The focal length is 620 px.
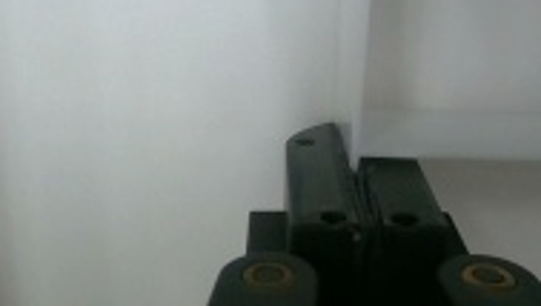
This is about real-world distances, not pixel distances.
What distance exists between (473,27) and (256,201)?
0.078 metres

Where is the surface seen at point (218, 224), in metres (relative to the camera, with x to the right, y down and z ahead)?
(-0.015, 0.021, 0.186)

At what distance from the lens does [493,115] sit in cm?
16.7

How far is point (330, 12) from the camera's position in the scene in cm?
16.3

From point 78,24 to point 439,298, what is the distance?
0.432 feet

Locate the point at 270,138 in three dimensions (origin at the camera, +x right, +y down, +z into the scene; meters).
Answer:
(0.000, -0.004, 0.177)

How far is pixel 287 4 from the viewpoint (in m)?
0.164

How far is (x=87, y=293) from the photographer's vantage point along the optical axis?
0.642ft

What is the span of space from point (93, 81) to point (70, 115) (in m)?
0.012

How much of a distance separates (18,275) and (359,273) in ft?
0.475

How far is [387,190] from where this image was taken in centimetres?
9.4

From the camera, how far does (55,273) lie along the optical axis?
194 mm

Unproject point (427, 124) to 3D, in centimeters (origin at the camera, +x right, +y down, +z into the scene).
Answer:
(4.0, -0.7, 15.8)

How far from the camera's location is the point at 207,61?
0.171 metres

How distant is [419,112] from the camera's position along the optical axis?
168 millimetres

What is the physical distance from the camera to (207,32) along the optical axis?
0.169 meters

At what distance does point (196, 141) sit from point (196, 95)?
1.3 cm

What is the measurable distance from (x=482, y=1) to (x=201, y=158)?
0.089 metres
